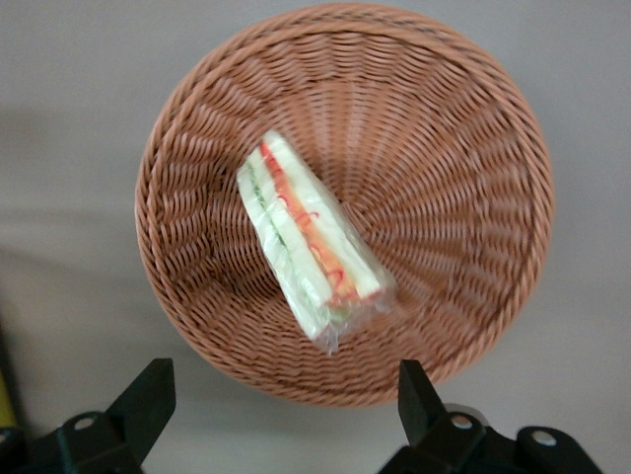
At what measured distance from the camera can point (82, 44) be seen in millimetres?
277

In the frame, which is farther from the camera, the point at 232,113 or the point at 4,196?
the point at 4,196

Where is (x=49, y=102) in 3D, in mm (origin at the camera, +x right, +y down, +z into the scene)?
(-205, -107, 290)

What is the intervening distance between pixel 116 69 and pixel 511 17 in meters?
0.290

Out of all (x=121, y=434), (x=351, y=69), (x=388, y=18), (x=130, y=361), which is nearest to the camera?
(x=121, y=434)

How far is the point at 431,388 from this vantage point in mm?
123

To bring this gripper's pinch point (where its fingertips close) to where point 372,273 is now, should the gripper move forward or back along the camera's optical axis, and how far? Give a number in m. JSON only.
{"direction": "forward", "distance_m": 0.043}

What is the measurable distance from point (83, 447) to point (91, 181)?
0.271 meters

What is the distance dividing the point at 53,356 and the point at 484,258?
0.408m

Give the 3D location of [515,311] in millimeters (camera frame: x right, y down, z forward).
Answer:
(148, 52, 286)

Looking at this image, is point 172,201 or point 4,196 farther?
point 4,196

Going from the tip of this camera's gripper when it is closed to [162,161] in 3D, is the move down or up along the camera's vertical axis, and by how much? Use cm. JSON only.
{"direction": "up", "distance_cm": 10.6}

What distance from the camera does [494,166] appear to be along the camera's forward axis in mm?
278

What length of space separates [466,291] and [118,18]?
1.097ft

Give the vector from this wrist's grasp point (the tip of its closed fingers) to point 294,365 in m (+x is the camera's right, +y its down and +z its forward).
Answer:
(-0.008, 0.052, 0.161)

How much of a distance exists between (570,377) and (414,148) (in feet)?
0.939

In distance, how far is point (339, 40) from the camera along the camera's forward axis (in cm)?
23.8

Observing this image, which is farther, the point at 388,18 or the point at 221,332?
the point at 221,332

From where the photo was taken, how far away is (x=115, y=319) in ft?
1.167

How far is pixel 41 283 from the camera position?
343mm

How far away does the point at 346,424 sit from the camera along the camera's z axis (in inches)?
15.68

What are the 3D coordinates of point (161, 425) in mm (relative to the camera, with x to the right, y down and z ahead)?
(-57, 66, 137)

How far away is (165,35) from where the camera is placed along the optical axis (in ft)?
0.902

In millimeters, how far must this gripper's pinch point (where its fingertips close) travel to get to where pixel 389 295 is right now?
76

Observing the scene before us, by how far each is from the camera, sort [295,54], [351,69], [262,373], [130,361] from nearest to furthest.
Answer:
[295,54], [351,69], [262,373], [130,361]

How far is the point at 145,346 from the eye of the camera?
366 millimetres

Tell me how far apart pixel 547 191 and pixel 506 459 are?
0.214m
